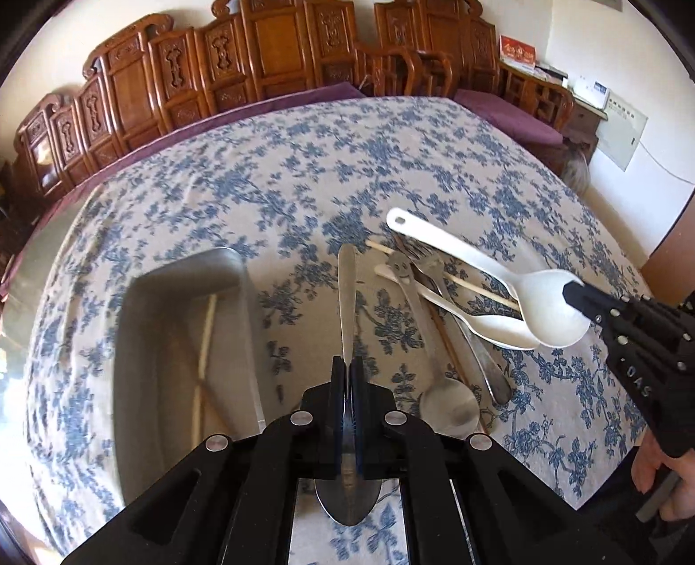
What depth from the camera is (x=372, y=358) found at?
0.666 ft

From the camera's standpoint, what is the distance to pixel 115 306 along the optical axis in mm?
240

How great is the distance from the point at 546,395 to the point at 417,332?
13.3 cm

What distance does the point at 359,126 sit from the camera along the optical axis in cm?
45.2

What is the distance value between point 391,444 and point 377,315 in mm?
157

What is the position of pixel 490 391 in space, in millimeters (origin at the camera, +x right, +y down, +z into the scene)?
(112, 84, 179)

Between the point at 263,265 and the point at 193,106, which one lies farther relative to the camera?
the point at 193,106

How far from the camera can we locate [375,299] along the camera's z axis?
234 millimetres

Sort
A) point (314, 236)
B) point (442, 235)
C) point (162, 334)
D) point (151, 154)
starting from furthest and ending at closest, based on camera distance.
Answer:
point (151, 154), point (314, 236), point (162, 334), point (442, 235)

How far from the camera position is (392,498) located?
141mm

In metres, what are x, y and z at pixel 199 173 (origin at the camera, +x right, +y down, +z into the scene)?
(-0.248, -0.187, 0.387)

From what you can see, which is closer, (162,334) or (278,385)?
(278,385)

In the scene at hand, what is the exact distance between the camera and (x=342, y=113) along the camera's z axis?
500 millimetres

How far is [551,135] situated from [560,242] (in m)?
0.94

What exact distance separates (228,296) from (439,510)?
23.7 centimetres

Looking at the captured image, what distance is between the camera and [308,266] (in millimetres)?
257

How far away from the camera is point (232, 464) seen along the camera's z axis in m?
0.06

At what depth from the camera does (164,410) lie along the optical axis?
6.90 inches

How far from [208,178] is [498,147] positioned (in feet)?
1.70

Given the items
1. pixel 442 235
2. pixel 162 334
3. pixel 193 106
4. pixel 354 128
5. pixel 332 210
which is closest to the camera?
pixel 442 235

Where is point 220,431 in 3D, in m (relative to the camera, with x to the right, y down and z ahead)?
(-0.098, 0.112, 0.169)

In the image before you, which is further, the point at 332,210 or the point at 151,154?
the point at 151,154

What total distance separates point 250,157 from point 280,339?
0.33 metres
